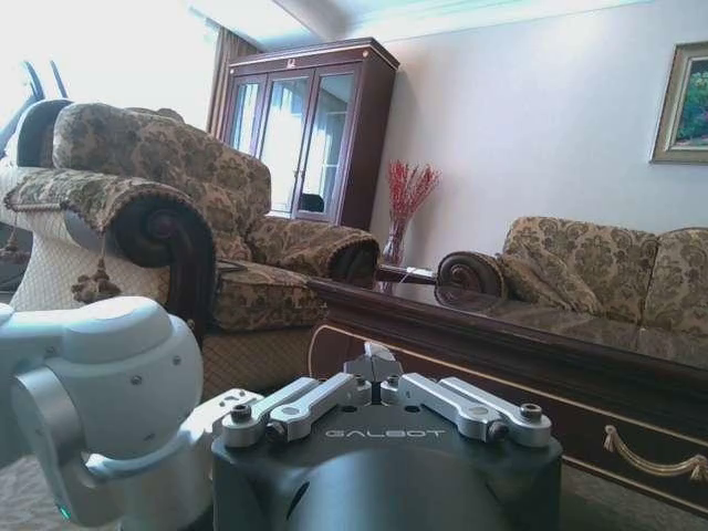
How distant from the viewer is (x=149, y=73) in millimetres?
3422

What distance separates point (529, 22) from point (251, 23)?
7.165 feet

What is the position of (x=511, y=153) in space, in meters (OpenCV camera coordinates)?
(1.064, -0.746, 2.798)

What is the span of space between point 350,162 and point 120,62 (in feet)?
6.299

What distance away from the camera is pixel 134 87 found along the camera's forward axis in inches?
131.85

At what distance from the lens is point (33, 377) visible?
0.227 meters

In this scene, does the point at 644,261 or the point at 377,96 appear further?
the point at 377,96

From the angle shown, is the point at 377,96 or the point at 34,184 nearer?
the point at 34,184

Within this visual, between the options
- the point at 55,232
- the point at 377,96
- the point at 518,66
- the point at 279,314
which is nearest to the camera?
the point at 55,232

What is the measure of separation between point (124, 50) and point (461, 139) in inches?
102.36

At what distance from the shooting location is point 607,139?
2491 millimetres

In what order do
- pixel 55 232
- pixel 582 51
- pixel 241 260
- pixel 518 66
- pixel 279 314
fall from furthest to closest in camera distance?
pixel 518 66 → pixel 582 51 → pixel 241 260 → pixel 279 314 → pixel 55 232

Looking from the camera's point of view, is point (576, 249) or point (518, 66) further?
point (518, 66)

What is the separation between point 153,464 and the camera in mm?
261

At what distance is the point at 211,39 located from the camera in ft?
12.374

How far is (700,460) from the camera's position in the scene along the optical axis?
59.6 centimetres

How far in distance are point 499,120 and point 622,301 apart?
141.2 cm

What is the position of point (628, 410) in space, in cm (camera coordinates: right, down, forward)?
(42.3, 21.6, 64.3)

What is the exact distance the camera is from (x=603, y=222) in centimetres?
248.2

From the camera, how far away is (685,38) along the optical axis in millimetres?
2313

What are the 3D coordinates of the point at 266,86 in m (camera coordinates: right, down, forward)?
(-0.670, -1.484, 3.526)

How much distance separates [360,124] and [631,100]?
5.411ft

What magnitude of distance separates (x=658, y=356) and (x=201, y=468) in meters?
0.644
